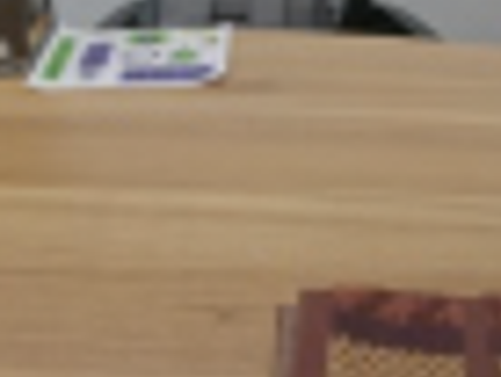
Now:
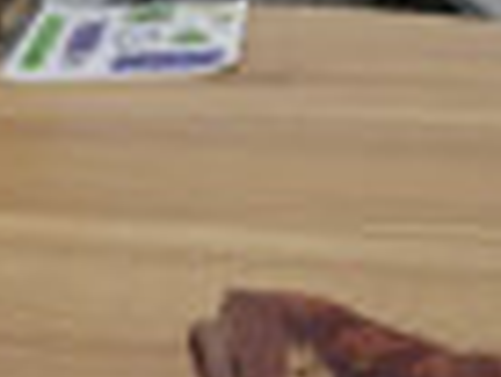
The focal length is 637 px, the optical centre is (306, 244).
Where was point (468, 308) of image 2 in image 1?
[412, 247]
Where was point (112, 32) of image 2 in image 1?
[118, 51]
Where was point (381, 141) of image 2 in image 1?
[343, 133]
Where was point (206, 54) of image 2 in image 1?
[200, 68]
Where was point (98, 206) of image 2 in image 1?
[123, 181]
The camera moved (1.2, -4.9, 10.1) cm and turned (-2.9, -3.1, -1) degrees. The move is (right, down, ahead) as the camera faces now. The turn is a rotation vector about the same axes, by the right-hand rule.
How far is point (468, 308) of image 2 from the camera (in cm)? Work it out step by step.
Same point in image 1: (412, 247)
Lens distortion: small
Corrected for the turn = (412, 247) rotated by (2.9, 3.1, 1) degrees = (448, 217)
Parallax in y = 217 - 308 = -91 px
Pixels from centre = 217 - 244 = -27 px
Depth = (focal length * move down - pixels from centre * move ahead) / parallax = (637 * (-4.9) - (-27) * 10.1) / (-91) = (-3121.3 - (-272.7)) / (-91) = -2848.6 / (-91) = 31.3 cm
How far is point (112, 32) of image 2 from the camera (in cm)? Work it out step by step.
Same point in image 1: (118, 51)
Lens distortion: too large to triangulate
Depth: about 51.4 cm
